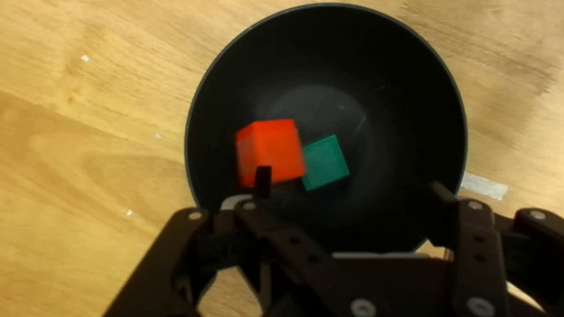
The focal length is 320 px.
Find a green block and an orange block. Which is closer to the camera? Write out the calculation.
Green block: pixel (325, 162), depth ≈ 24.1 cm
Orange block: pixel (278, 149), depth ≈ 20.6 cm
Comparison: 20.6 < 24.1
Closer: orange block
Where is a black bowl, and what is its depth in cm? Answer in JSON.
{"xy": [407, 79], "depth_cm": 22.2}
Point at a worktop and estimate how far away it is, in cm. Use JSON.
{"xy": [84, 154], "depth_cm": 27.0}
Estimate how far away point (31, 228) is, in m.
0.279
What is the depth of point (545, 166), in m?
0.262
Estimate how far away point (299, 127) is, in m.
0.259
